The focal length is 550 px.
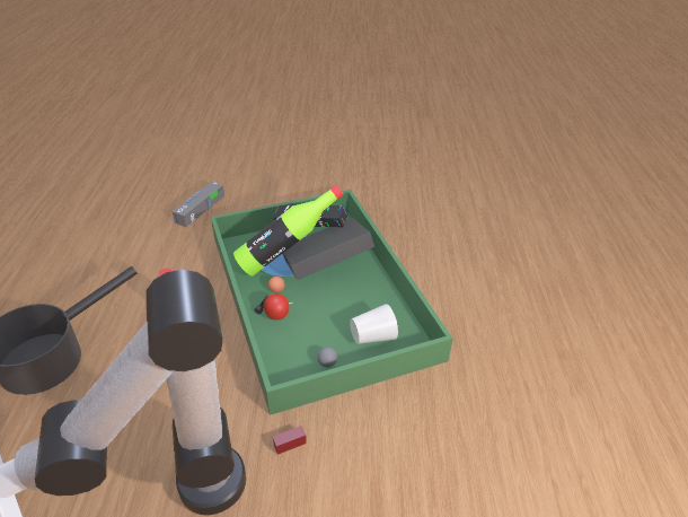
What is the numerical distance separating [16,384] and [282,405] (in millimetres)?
535

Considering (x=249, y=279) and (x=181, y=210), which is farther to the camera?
(x=181, y=210)

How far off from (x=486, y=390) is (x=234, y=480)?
53.6 cm

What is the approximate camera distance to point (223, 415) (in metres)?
0.934

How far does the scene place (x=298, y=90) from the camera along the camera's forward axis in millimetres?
2278

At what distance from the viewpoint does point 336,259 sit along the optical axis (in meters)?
1.332

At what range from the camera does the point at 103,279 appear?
139.6cm

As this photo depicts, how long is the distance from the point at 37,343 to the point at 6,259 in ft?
1.173

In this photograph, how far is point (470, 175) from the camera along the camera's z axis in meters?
1.794

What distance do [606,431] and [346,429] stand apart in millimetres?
506

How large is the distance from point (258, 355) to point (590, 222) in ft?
3.449

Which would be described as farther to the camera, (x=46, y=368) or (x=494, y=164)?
(x=494, y=164)

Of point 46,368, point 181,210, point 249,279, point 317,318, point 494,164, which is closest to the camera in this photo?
point 46,368

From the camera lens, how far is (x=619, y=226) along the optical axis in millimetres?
1594

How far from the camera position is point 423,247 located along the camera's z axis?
4.948 ft

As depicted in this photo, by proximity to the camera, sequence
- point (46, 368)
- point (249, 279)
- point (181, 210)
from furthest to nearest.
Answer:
point (181, 210) → point (249, 279) → point (46, 368)

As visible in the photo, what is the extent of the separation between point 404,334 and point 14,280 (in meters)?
0.980

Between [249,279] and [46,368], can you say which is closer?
[46,368]

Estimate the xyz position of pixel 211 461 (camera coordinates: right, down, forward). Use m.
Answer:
(-0.206, 0.315, 0.859)

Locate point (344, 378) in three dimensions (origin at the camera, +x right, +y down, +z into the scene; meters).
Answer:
(0.001, 0.241, 1.112)

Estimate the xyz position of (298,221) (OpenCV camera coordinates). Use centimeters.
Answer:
(-10.9, -8.7, 131.8)

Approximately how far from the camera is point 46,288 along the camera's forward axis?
1369 mm

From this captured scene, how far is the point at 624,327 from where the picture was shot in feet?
4.235
